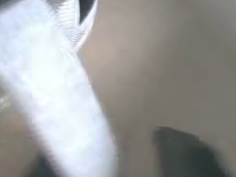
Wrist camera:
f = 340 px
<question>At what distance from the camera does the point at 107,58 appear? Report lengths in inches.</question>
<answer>about 6.2 in</answer>
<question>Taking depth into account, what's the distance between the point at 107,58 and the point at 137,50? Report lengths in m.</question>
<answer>about 0.021 m</answer>
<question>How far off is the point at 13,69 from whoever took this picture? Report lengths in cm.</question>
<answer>about 6.5 cm</answer>
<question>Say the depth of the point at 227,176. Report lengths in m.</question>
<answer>about 0.073 m</answer>
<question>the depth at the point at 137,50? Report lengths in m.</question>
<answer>about 0.172 m</answer>
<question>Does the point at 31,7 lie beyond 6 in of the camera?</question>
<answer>no</answer>
